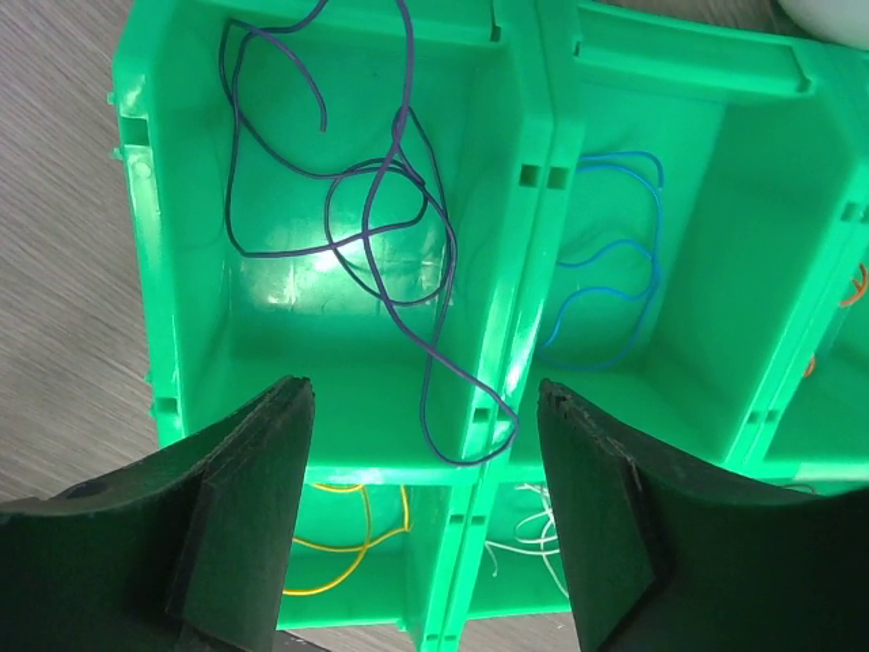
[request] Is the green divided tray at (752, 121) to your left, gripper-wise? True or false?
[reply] false
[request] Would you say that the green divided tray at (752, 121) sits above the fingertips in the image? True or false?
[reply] true
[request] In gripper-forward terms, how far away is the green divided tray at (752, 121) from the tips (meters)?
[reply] 0.130 m
